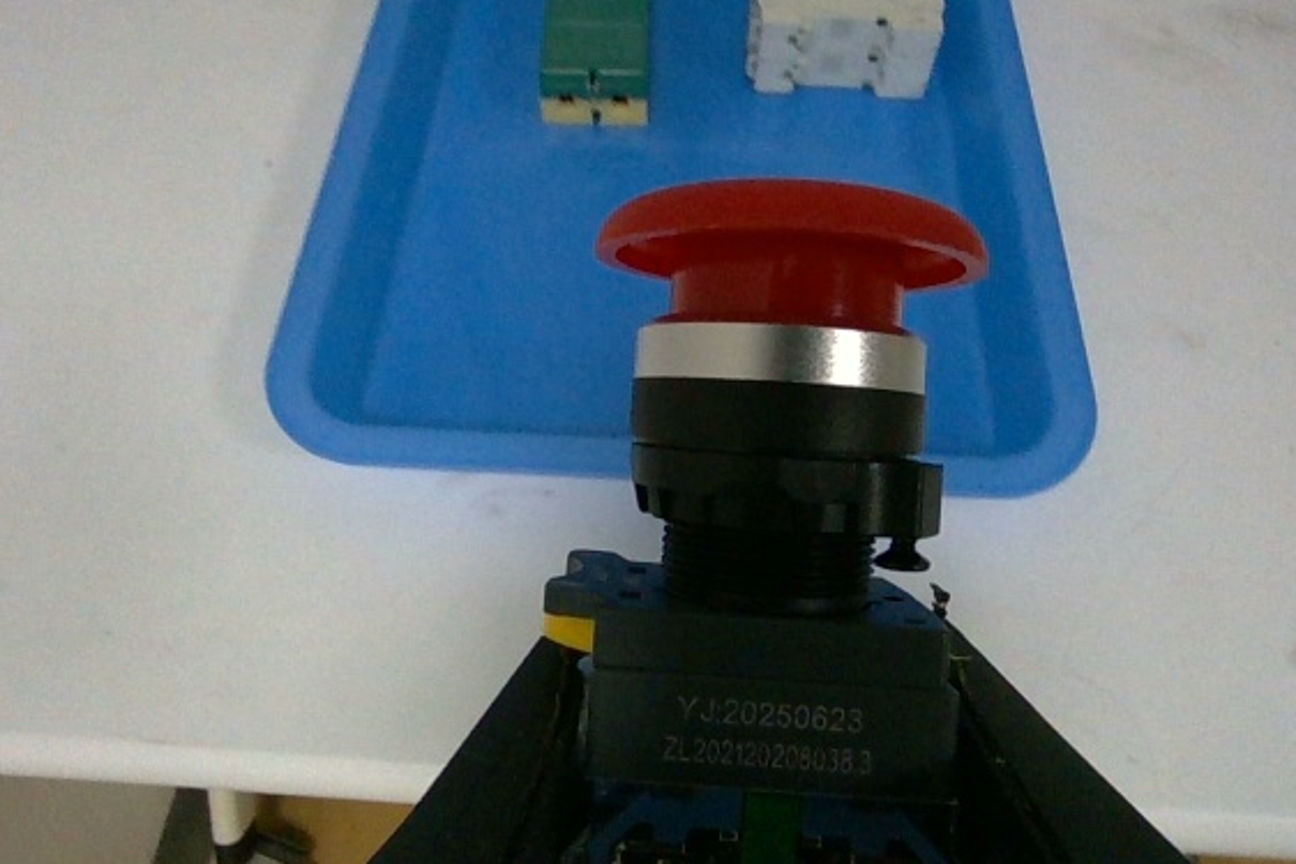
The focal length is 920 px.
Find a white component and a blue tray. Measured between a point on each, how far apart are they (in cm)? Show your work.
White component: pixel (847, 17), depth ≈ 37.0 cm
Blue tray: pixel (457, 332), depth ≈ 33.7 cm
Offset across the image ≈ 19.9 cm
Depth offset = 37.0 − 33.7 = 3.3 cm
Total distance = √(offset across the image² + depth offset²) = √(19.9² + 3.3²) = 20.2 cm
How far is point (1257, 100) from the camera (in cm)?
40.9
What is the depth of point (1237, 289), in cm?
35.8
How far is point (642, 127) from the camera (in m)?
0.388
